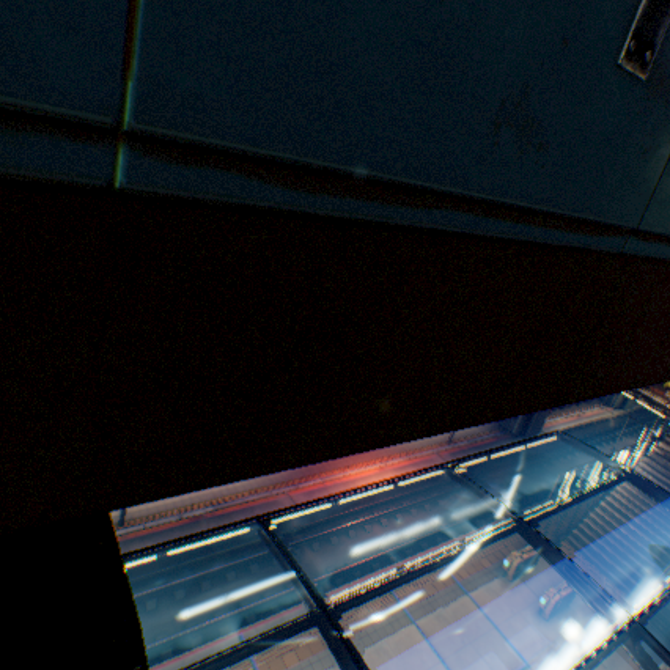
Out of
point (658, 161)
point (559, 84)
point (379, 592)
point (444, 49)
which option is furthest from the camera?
point (379, 592)

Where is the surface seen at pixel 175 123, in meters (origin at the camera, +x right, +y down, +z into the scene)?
(-0.41, -0.56, 1.33)

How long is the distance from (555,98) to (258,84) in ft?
4.34

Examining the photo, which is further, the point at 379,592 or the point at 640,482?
the point at 640,482

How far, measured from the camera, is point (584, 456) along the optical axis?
35756 mm

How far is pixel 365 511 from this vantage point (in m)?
26.1

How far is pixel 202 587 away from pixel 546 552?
13225mm

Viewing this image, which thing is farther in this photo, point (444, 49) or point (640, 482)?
point (640, 482)

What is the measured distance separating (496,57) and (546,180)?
0.67 metres

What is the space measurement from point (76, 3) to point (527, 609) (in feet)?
82.1

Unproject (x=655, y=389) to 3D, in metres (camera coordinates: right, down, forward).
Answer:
(20.14, 3.36, 30.22)

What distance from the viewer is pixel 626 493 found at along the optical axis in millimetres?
25949

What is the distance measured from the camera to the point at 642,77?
7.20ft

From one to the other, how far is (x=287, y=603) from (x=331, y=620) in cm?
1089

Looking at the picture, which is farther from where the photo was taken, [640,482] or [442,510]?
[442,510]

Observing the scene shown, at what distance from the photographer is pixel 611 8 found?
191 centimetres

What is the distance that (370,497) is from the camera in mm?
26637

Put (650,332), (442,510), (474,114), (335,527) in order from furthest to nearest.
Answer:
(442,510), (335,527), (650,332), (474,114)

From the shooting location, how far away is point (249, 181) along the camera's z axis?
1.53m

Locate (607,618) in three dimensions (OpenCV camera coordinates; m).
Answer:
(7.16, 7.36, 13.02)

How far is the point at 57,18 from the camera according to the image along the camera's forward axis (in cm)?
111

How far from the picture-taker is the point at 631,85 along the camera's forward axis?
86.7 inches

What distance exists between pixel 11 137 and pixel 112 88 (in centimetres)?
25
